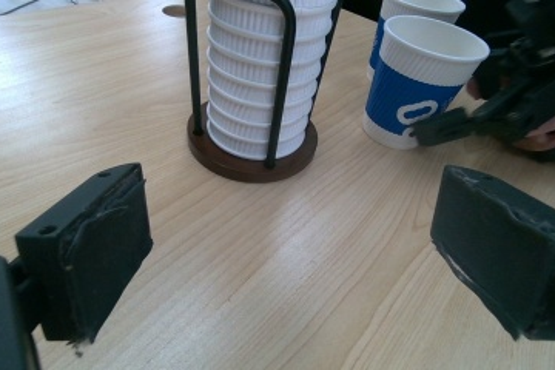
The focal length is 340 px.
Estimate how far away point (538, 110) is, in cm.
24.0
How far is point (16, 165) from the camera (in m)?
0.23
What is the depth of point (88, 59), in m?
0.34
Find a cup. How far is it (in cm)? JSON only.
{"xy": [432, 54], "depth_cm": 24.2}
